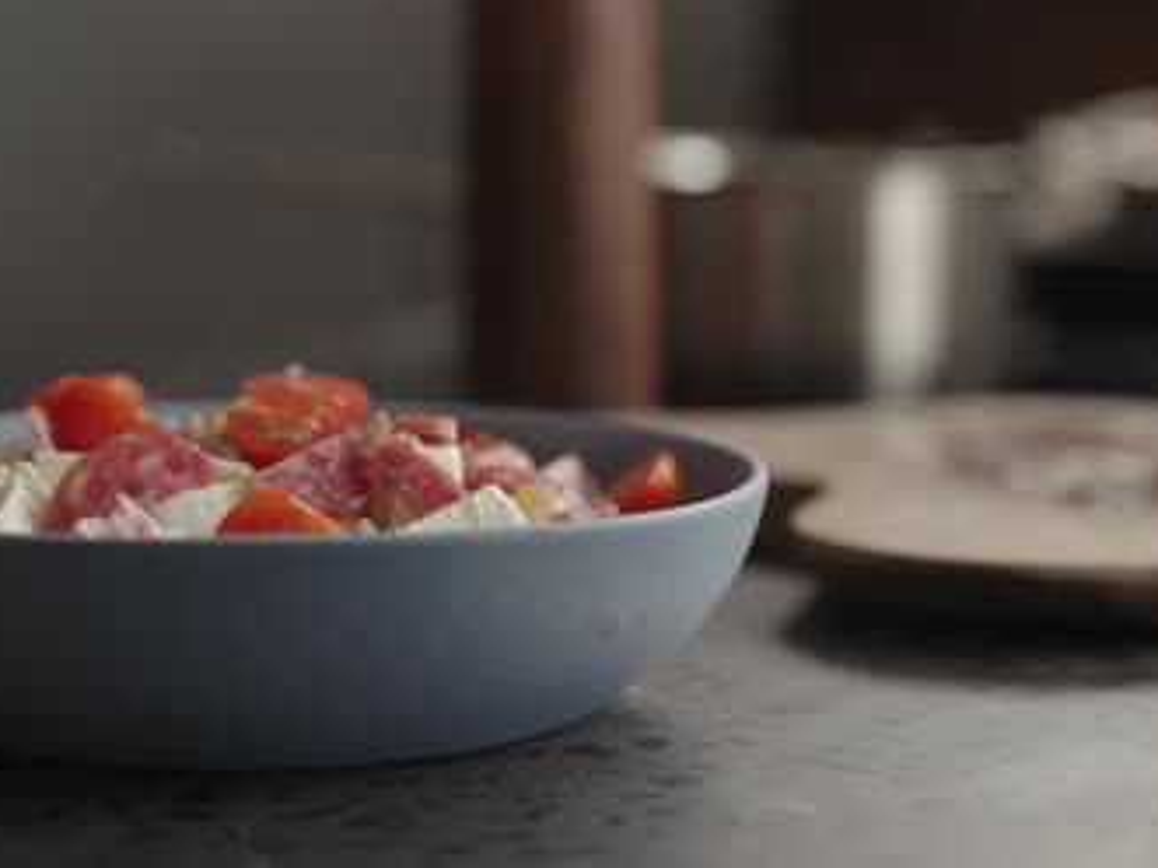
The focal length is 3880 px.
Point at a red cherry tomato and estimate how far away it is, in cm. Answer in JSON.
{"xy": [292, 414], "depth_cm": 91.3}
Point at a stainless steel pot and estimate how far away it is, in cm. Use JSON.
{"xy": [834, 267], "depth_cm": 146.5}
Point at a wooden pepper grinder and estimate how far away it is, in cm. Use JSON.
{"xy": [565, 106], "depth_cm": 134.3}
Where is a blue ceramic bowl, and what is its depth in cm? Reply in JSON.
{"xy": [260, 614], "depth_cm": 81.9}
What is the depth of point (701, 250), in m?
1.474
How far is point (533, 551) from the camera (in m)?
0.836
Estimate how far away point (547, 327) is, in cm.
133.9
